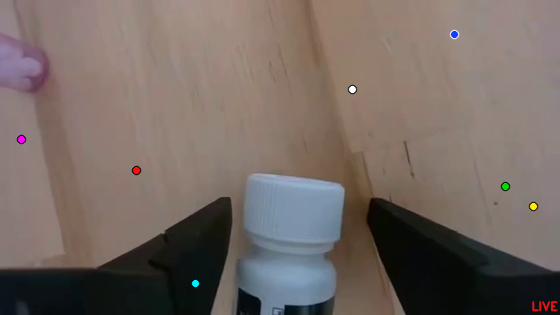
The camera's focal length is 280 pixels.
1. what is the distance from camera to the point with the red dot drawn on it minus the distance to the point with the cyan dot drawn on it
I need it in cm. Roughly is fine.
6 centimeters
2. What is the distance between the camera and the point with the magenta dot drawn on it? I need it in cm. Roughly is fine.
14 centimeters
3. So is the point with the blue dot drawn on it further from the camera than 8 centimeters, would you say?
yep
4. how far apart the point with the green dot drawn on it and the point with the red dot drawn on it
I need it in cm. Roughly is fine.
15 centimeters
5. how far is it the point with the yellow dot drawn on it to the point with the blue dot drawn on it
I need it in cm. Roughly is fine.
7 centimeters
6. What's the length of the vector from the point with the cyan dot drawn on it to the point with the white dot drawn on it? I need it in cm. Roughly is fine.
9 centimeters
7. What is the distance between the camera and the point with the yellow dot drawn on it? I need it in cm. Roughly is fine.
10 centimeters
